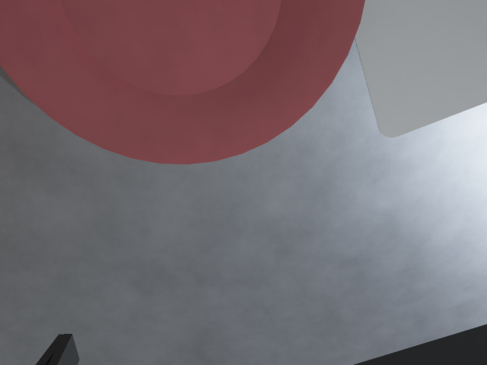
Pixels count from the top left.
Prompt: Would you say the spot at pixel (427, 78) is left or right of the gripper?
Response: Right.

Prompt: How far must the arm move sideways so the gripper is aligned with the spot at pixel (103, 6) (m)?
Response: Left by 0.108 meters.

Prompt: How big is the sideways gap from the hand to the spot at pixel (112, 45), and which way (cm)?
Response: Left by 10.7 centimeters.

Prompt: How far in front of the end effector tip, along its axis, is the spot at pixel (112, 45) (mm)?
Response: 233 millimeters.

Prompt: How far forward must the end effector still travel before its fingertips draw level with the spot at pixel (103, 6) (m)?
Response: 0.231 meters.

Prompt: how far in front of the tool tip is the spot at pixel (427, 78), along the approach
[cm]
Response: 25.3 centimeters.

